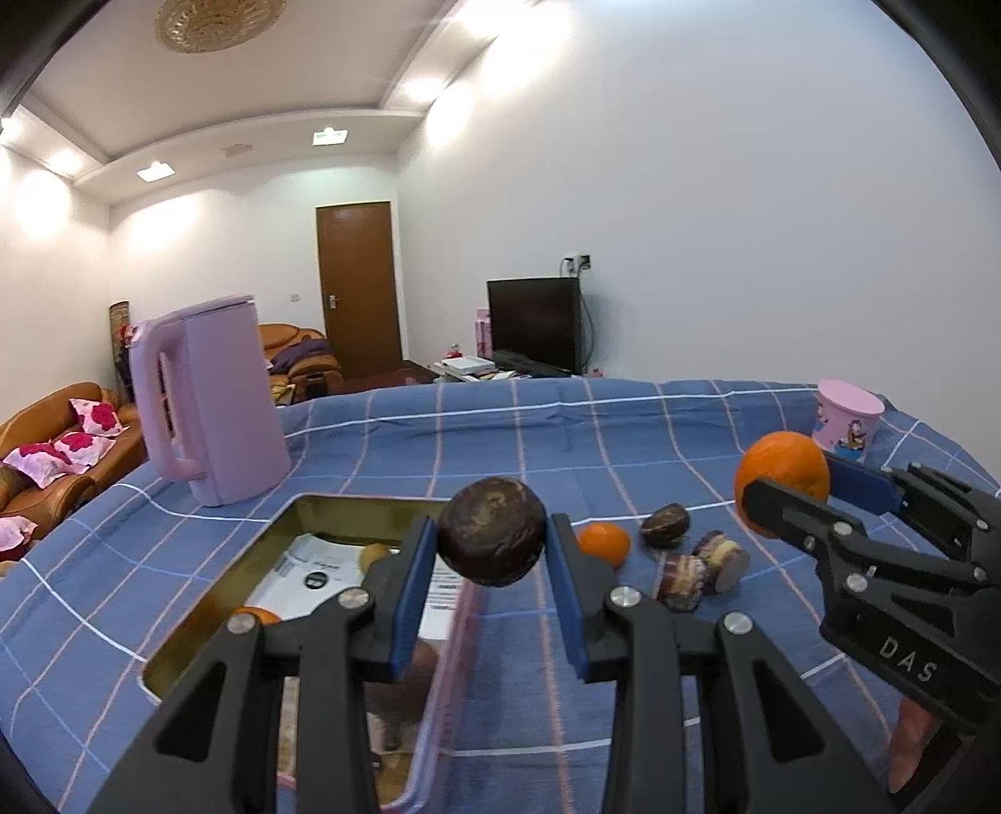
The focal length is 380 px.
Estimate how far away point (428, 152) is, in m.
2.823
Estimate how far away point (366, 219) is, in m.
3.751
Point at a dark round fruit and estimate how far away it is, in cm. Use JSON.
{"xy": [492, 530], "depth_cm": 11.6}
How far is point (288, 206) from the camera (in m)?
3.259
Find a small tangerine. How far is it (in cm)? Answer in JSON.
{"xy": [603, 543], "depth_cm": 23.3}
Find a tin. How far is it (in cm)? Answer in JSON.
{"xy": [326, 507], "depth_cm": 27.0}
